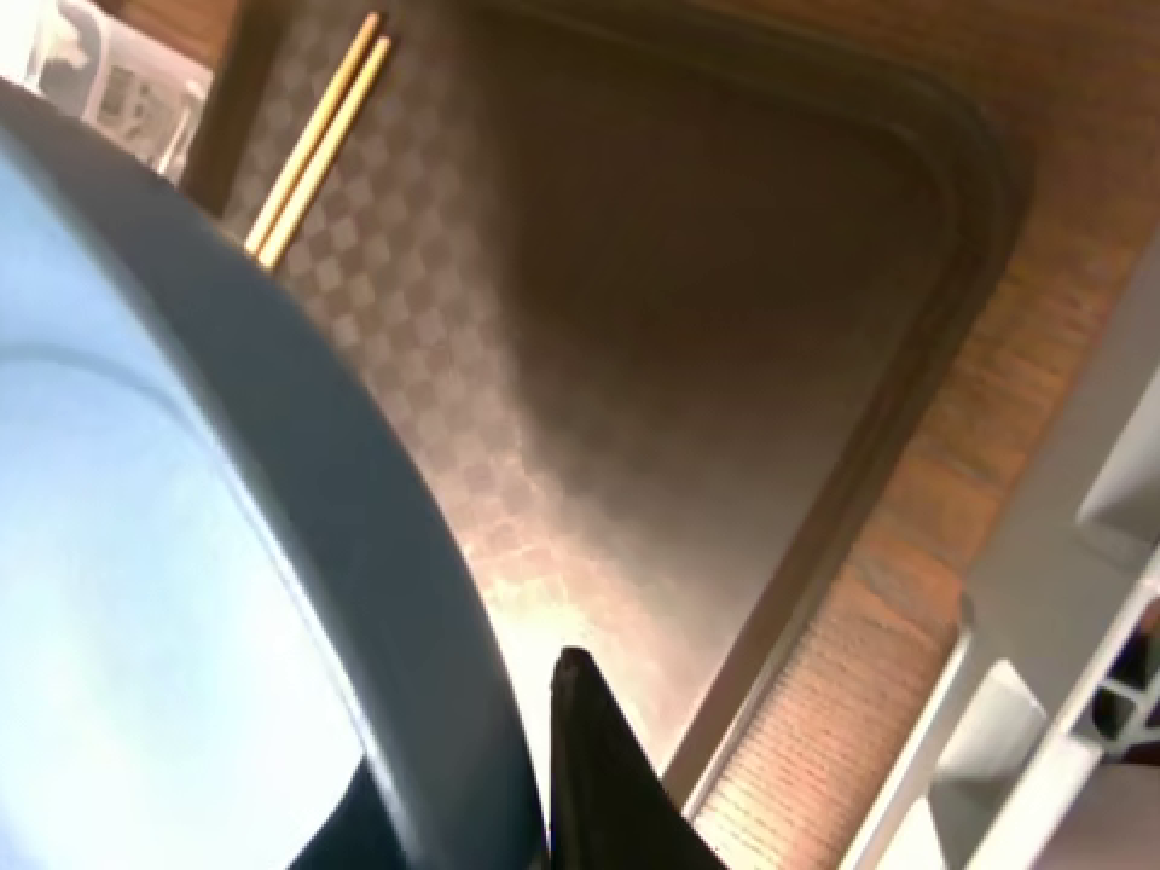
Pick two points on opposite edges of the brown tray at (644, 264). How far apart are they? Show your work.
Real span ≈ 24.5 cm
Edge pixels: (290, 249), (883, 483)
Apparent span = √((883 − 290)² + (483 − 249)²) = 637 px
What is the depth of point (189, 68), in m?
0.33
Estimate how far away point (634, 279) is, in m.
0.27
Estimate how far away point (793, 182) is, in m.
0.25
